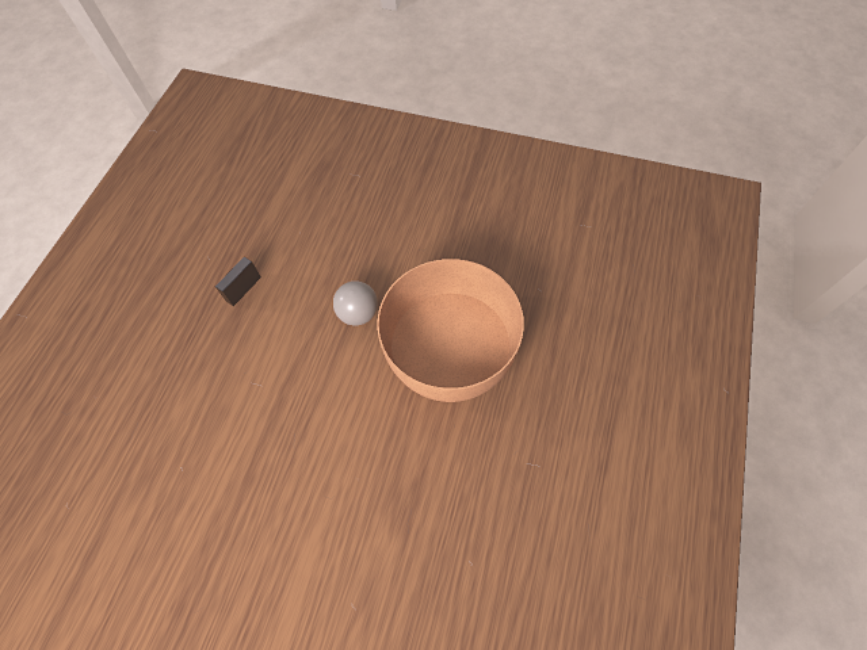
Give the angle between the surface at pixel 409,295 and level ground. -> 79°
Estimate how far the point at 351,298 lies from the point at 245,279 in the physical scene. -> 17.1 centimetres
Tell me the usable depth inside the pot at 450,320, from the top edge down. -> 7.1 centimetres
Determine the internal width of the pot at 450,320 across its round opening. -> 17.6 centimetres
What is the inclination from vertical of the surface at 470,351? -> 90°
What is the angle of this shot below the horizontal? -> 63°
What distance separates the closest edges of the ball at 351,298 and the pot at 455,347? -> 2.1 centimetres
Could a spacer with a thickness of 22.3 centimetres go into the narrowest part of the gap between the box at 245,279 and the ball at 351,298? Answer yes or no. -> No
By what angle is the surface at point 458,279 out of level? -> 82°
